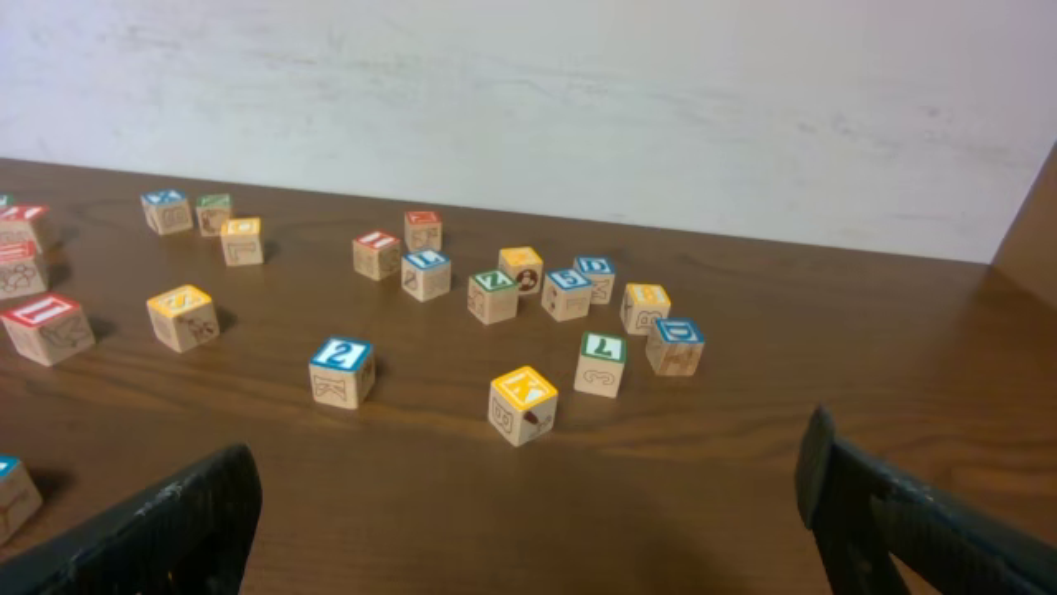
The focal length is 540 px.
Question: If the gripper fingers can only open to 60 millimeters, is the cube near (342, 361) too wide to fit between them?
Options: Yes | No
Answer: No

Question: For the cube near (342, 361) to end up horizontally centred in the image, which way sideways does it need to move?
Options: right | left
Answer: right

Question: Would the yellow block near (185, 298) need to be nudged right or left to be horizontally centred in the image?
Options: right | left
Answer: right

